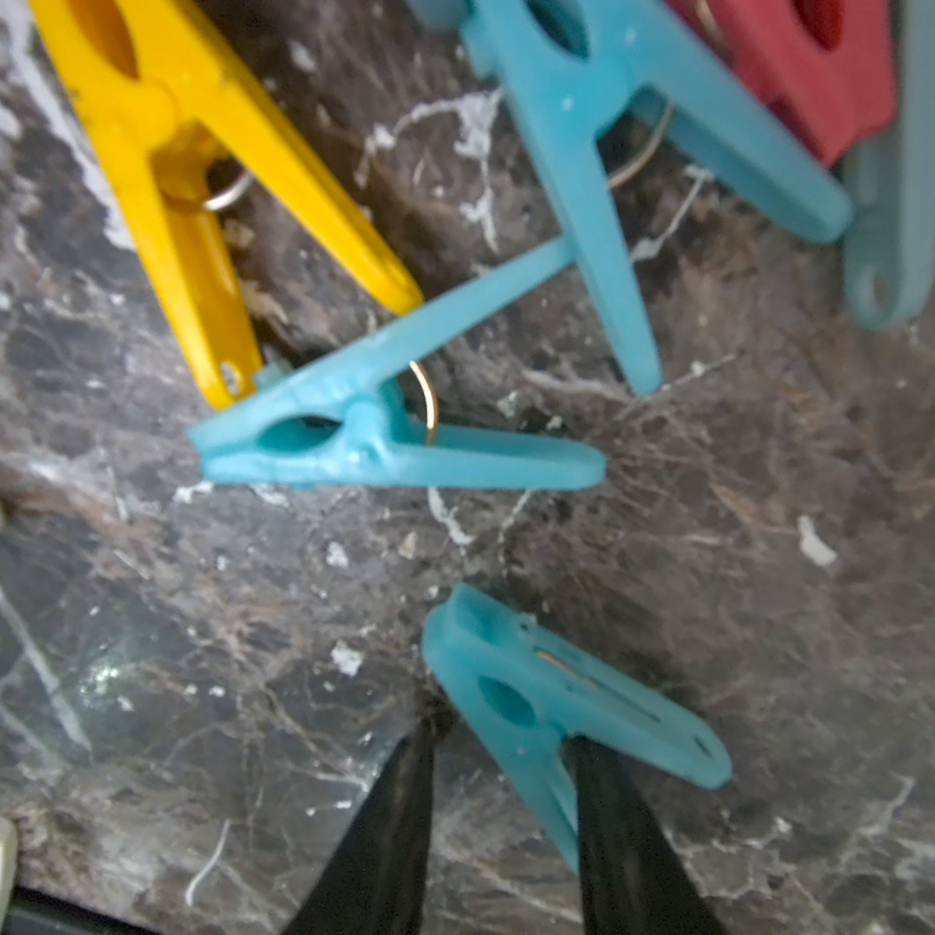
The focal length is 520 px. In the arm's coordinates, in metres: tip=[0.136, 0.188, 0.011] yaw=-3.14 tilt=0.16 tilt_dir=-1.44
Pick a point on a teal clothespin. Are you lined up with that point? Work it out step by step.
Teal clothespin: at (566, 713)
Spot straight below the gripper: (504, 763)
Gap right in the picture ≈ 0.010 m
Gap up in the picture ≈ 0.019 m
Picture right, in the arm's axes = (cos(yaw), sin(yaw)) = (cos(-3.14), sin(-3.14)) = (-1.000, -0.002)
Picture up, in the arm's axes = (-sin(yaw), cos(yaw)) = (0.002, -1.000)
Move = gap right × picture right + gap up × picture up = 0.010 × (-1.000, -0.002) + 0.019 × (0.002, -1.000) = (-0.010, -0.019) m
Goal = tip + move = (0.136, 0.188) + (-0.010, -0.019) = (0.126, 0.169) m
Length of the move = √((-0.010)² + (-0.019)²) = 0.021 m
Lined up (within 0.02 m)? 0.021 ≥ 0.02, so no
